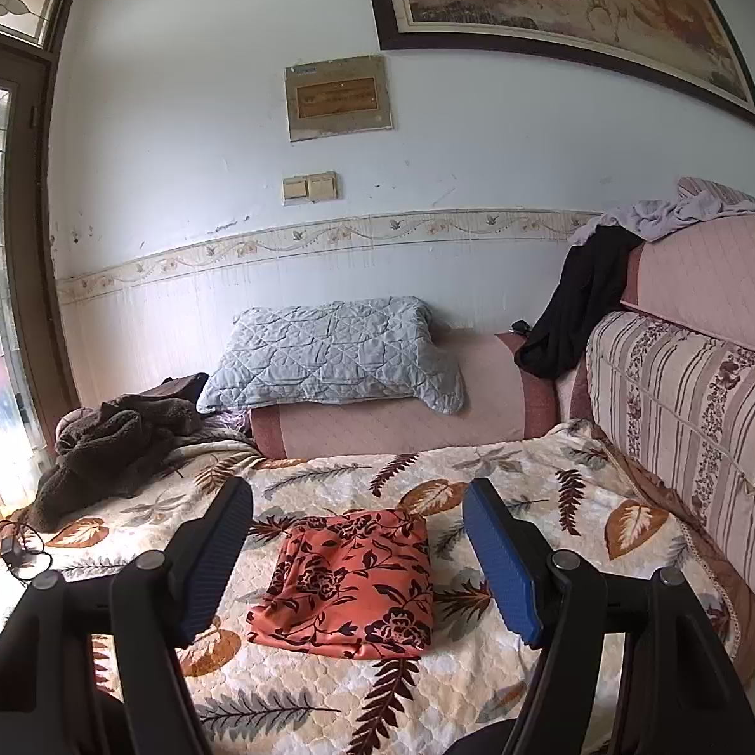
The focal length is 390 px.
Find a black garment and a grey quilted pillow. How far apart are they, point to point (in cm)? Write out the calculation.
Black garment: pixel (592, 283), depth ≈ 82.1 cm
Grey quilted pillow: pixel (366, 349), depth ≈ 92.3 cm
Difference across the image ≈ 58.7 cm
Depth difference = 92.3 - 82.1 = 10.2 cm
Distance = √(difference across the image² + depth difference²) = √(58.7² + 10.2²) = 59.6 cm
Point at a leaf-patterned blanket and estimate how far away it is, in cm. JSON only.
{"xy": [260, 698], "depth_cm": 33.8}
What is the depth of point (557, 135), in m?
0.985
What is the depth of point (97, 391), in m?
1.382
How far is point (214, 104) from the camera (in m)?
1.027
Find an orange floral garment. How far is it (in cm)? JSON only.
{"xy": [348, 590], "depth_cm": 45.2}
